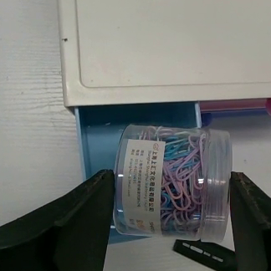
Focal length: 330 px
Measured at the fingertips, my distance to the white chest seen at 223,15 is 11 cm.
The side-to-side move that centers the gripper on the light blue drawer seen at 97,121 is 6 cm to the left.
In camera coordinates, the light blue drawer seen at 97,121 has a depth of 25 cm.
